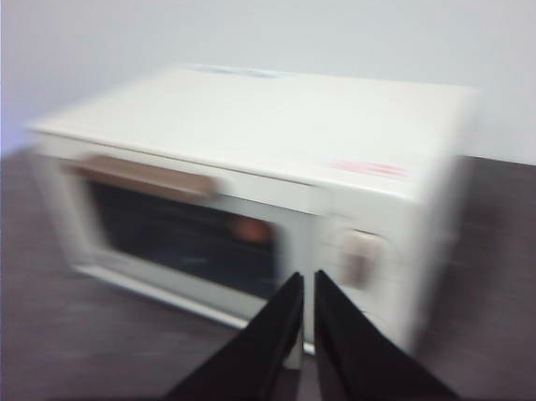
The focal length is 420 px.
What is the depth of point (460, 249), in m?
0.515
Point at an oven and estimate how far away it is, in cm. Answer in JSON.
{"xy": [263, 185], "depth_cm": 29.7}
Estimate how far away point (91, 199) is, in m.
0.442
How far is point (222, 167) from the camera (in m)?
0.306
